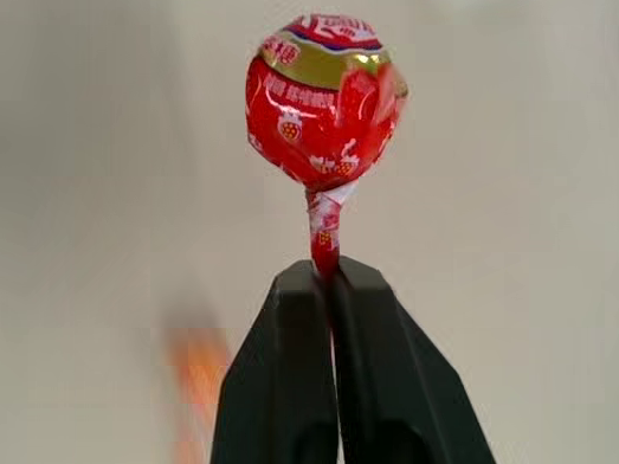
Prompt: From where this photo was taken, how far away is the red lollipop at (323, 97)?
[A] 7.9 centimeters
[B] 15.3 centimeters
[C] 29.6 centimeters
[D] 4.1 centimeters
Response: A

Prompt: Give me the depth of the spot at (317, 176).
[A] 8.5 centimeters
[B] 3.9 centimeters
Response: A

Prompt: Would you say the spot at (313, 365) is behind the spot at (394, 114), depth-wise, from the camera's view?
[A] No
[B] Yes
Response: A

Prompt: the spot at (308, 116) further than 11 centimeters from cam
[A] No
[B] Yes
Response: A

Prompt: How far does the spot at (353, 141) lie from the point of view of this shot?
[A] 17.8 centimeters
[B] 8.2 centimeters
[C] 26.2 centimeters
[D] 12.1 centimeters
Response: B

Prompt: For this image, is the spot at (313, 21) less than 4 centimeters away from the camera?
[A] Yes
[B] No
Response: B

